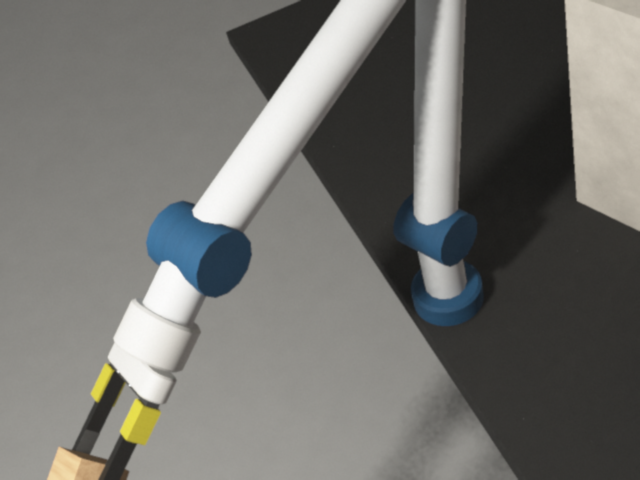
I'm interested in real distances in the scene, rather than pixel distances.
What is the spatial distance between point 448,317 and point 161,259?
47.8cm

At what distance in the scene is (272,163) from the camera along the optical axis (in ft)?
3.519

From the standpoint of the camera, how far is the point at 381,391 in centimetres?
215.3

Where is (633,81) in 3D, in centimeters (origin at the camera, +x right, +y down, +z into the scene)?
(36.6, -18.5, 131.3)

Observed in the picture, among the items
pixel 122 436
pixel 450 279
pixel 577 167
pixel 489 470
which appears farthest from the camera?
pixel 489 470

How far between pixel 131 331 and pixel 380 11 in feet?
1.279

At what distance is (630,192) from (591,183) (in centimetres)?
6.4

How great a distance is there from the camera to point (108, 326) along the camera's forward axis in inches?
95.12

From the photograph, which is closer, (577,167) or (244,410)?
(577,167)

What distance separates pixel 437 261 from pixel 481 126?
0.400 m

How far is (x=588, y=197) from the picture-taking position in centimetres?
152.3

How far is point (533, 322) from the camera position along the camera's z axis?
142.0 centimetres

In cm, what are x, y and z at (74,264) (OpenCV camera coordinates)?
(-56.1, 5.6, 257.0)

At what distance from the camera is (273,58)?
191.3cm

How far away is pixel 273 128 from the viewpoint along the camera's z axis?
42.28 inches

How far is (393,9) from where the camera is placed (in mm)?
1102

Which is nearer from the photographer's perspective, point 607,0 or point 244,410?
point 607,0

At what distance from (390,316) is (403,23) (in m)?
0.639

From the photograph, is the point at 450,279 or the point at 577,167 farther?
the point at 577,167

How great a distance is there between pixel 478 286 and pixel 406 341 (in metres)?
0.801

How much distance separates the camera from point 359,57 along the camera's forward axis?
3.594ft

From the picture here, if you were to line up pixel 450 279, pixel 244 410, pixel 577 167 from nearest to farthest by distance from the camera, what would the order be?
pixel 450 279 → pixel 577 167 → pixel 244 410

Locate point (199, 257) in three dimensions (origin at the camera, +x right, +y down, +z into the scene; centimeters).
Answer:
(-11.1, 1.6, 103.6)
